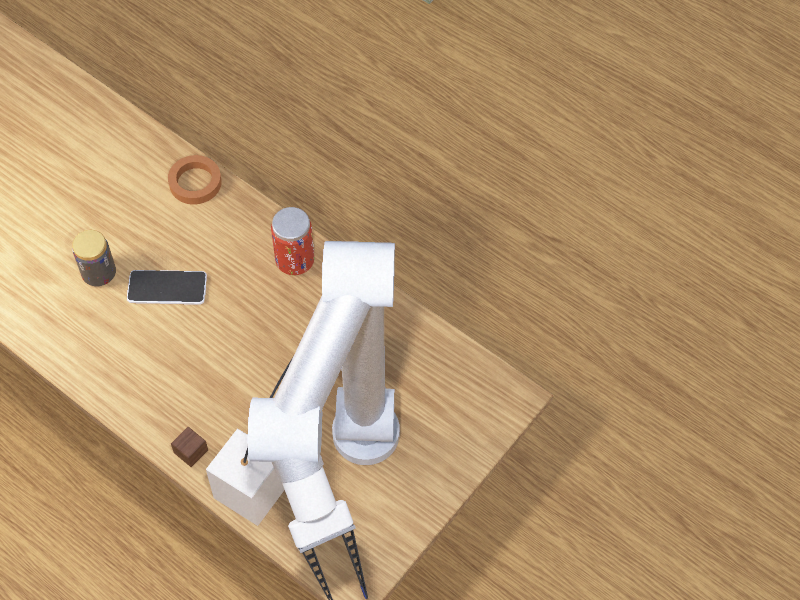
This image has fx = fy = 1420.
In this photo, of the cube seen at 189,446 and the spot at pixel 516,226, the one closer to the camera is the cube seen at 189,446.
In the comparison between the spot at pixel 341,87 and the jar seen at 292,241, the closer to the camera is the jar seen at 292,241.
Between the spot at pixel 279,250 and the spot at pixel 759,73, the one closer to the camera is the spot at pixel 279,250.
